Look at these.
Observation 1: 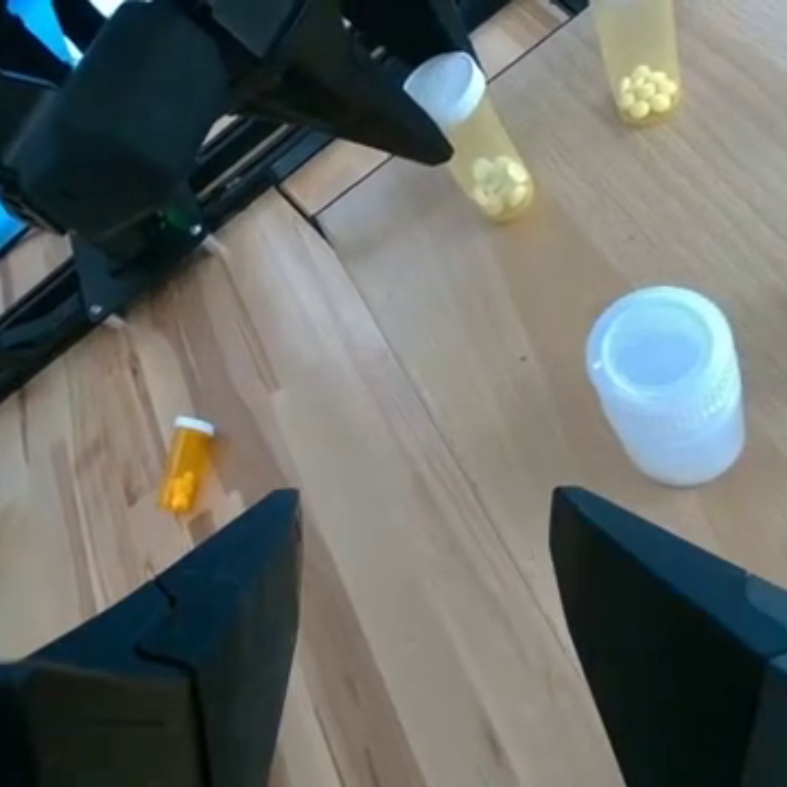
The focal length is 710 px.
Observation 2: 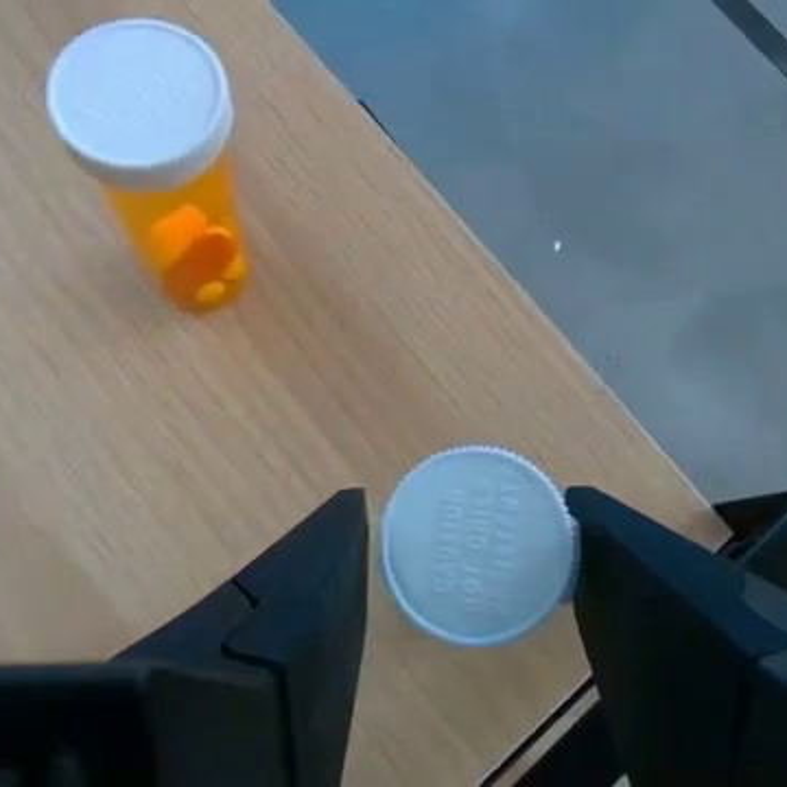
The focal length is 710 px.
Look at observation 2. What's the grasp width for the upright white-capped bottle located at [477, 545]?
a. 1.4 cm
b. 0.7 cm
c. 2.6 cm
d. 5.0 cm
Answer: c
